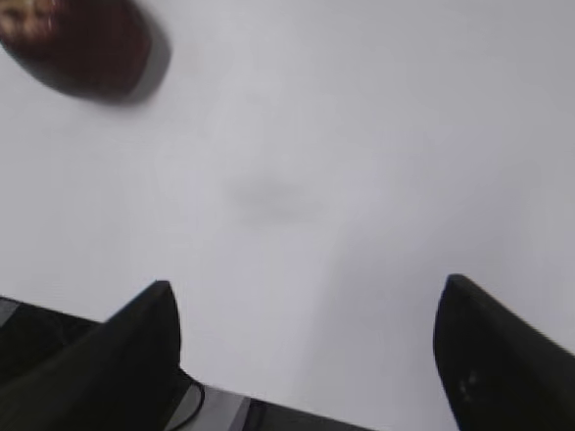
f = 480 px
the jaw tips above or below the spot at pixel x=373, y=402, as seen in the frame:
above
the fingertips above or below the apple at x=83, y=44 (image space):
below
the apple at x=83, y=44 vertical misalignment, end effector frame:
0.051 m up
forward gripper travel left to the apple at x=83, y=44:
0.169 m
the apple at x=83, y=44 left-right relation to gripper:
left
